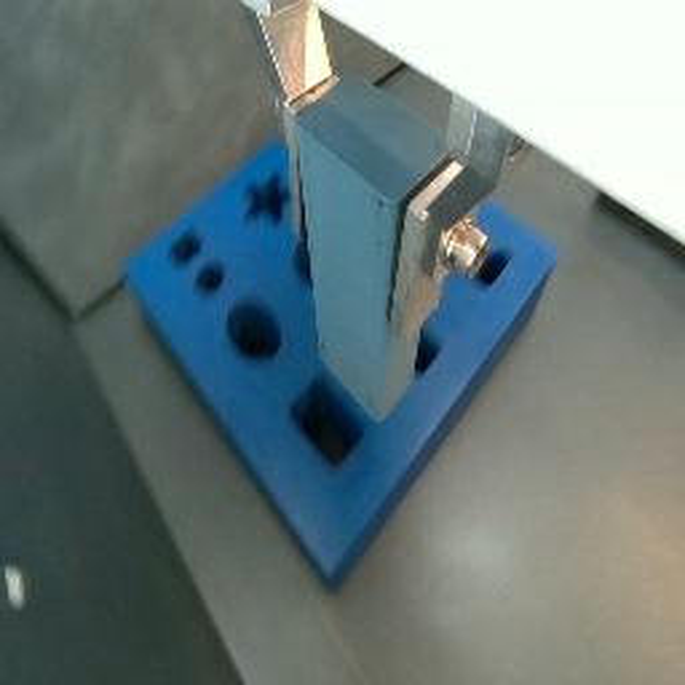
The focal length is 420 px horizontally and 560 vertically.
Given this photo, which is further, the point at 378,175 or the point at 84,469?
the point at 84,469

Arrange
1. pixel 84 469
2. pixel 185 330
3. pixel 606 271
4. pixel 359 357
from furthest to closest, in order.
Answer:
pixel 606 271, pixel 185 330, pixel 84 469, pixel 359 357

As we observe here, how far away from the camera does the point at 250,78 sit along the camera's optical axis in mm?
403

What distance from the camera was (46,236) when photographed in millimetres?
337

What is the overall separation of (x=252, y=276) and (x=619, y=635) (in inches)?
11.01

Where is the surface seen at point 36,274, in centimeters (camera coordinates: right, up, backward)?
(-24.4, 4.4, -33.9)

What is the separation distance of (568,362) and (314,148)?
0.877 ft

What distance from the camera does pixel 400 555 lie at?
26.1 centimetres

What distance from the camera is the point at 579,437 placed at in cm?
28.7

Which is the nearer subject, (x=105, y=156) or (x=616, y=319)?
(x=616, y=319)

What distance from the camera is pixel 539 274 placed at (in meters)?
0.287

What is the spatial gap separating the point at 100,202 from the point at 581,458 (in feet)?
1.320

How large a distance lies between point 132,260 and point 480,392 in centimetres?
26.8

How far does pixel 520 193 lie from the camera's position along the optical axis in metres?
0.391

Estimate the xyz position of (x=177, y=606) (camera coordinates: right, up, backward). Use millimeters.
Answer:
(-88, -110, -233)

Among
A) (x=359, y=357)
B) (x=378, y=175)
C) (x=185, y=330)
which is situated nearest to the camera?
(x=378, y=175)

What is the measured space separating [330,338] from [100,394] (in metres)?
0.220

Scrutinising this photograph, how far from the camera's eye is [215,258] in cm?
30.9

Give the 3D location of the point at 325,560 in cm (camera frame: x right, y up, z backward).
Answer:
(-0.5, -8.3, -21.5)

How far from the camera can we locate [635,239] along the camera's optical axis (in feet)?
1.180

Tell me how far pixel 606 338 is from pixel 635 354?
0.021 m

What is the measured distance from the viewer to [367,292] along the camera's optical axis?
0.142m

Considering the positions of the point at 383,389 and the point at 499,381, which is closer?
the point at 383,389
